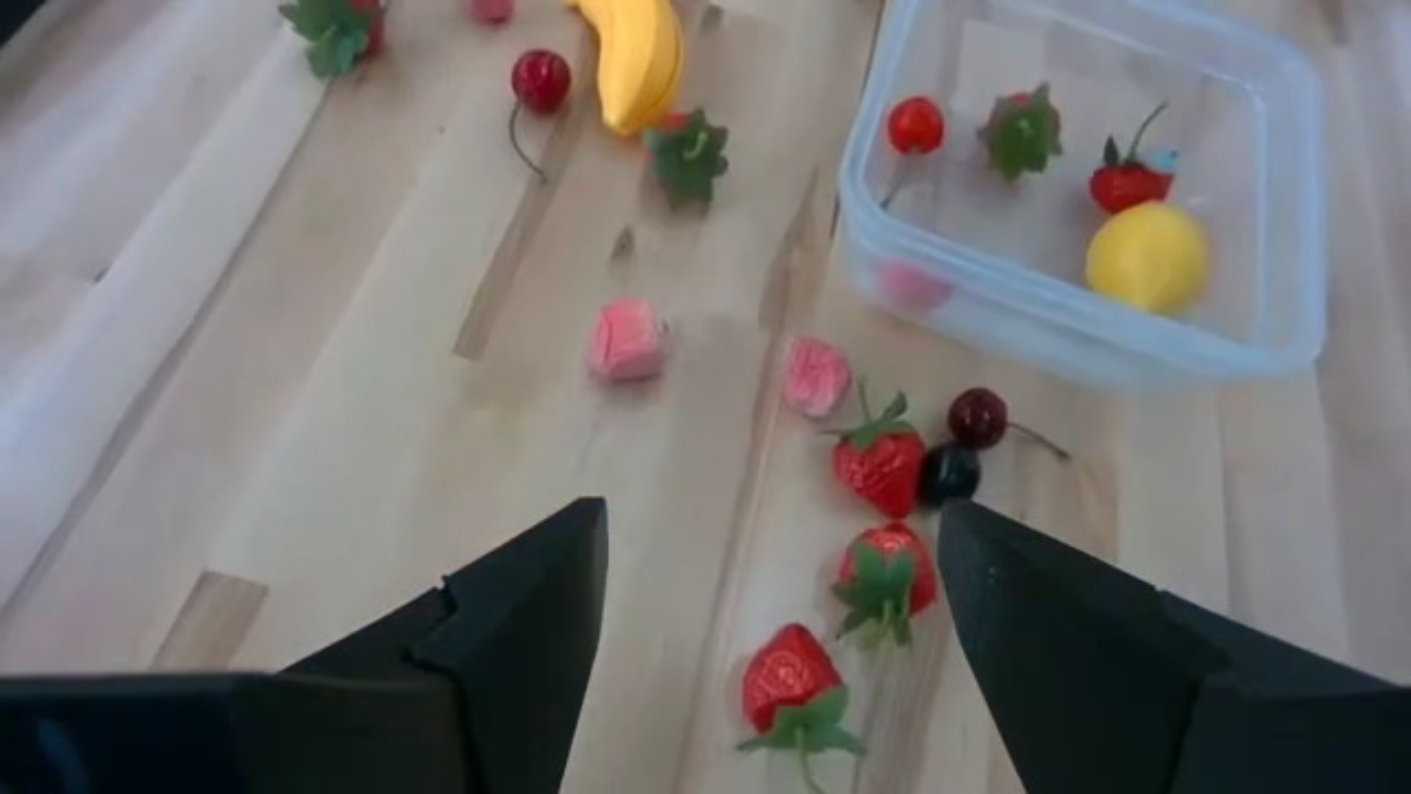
If this image were projected onto a thin translucent screen, which side of the banana would the cherry @ column 949, row 484 seem to be on, left or right, to someone standing behind the screen?

Left.

If the cherry @ column 949, row 484 slid steadily rightward across the picture while the banana stayed put, would their side-to-side gap shrink at first?

No.

Scanning the photo from top to bottom, do you reach the strawberry @ column 790, row 693 before the pink berry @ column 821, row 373?

No.

